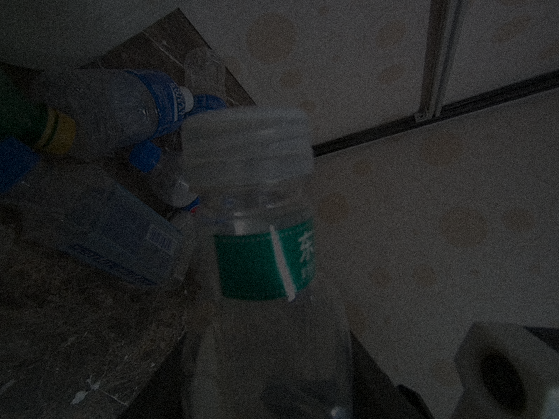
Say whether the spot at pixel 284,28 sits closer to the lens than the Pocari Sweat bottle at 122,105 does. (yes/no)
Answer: no
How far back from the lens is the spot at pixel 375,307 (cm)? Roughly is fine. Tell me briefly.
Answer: Approximately 71 cm.
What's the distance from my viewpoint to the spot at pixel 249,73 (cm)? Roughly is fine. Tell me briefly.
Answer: Roughly 56 cm from the viewpoint.
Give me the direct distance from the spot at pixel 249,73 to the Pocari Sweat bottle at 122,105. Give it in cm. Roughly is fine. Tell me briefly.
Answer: The distance is about 44 cm.
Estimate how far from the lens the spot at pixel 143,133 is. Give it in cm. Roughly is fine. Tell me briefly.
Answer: The camera is 22 cm from the spot at pixel 143,133.
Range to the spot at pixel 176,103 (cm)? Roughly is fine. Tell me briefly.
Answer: Somewhere near 25 cm.
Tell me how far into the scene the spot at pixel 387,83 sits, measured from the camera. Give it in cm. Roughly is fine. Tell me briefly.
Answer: Roughly 63 cm from the viewpoint.
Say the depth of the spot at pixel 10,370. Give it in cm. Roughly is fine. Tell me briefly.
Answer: Estimated at 15 cm.
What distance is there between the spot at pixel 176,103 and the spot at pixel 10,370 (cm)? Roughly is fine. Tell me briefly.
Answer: Approximately 24 cm.
